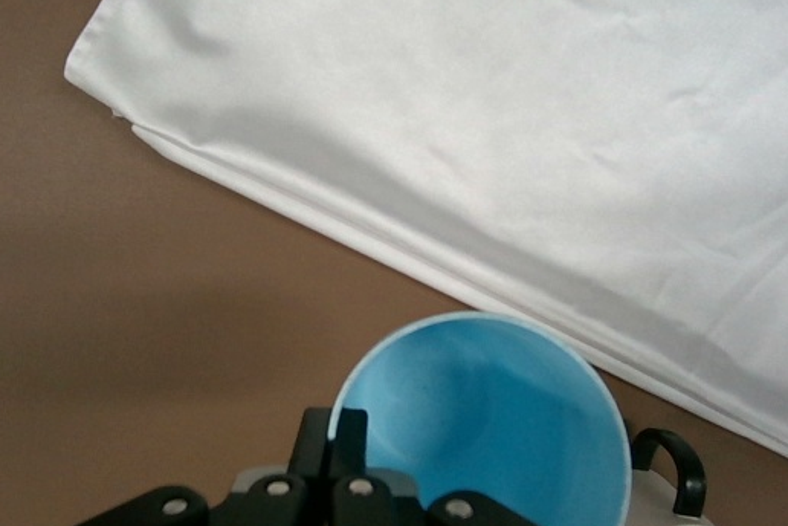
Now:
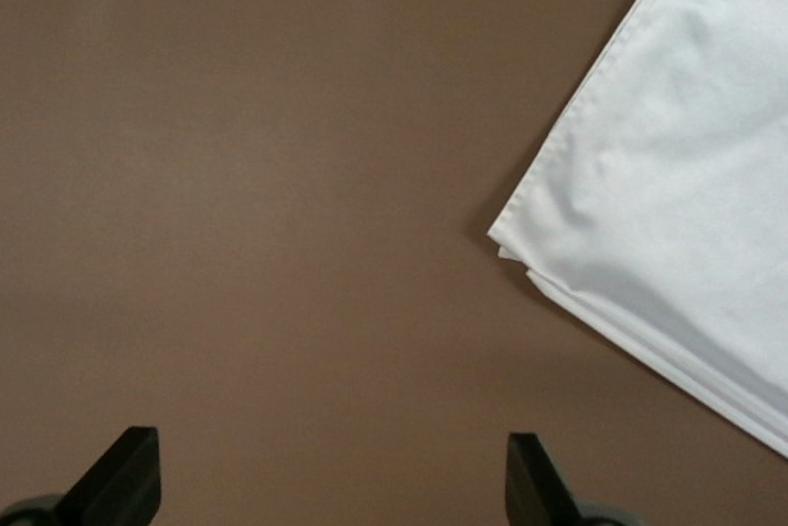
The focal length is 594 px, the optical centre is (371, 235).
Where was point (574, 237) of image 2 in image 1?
[199, 71]
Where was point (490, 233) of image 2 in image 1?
[66, 73]
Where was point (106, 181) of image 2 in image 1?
out of view
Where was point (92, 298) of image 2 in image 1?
out of view
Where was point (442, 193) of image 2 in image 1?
[15, 35]
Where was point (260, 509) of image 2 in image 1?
out of view
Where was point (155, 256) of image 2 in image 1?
out of view
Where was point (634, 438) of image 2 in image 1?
[336, 340]
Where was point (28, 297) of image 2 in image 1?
out of view
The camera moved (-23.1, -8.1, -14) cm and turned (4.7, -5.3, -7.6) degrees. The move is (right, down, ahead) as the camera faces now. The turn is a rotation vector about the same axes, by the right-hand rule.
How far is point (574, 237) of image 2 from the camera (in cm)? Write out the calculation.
Same point in image 1: (199, 71)
Lens distortion: small
Corrected for the turn = (199, 71) rotated by (-4.7, 5.3, 7.6) degrees = (279, 108)
Disparity in x = 279 − 574 = -295 px
Pixels from centre = 279 − 371 = -92 px
Depth = (focal length × move right − pixels from centre × move ahead) / disparity = (594 × (-23.1) − (-92) × (-14)) / (-295) = (-13721.4 − 1288) / (-295) = -15009.4 / (-295) = 50.9 cm
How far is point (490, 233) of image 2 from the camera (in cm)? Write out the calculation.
Same point in image 1: (66, 73)
Lens distortion: small
Corrected for the turn = (66, 73) rotated by (-4.7, 5.3, 7.6) degrees = (157, 97)
Disparity in x = 157 − 490 = -333 px
Pixels from centre = 157 − 371 = -214 px
Depth = (focal length × move right − pixels from centre × move ahead) / disparity = (594 × (-23.1) − (-214) × (-14)) / (-333) = (-13721.4 − 2996) / (-333) = -16717.4 / (-333) = 50.2 cm
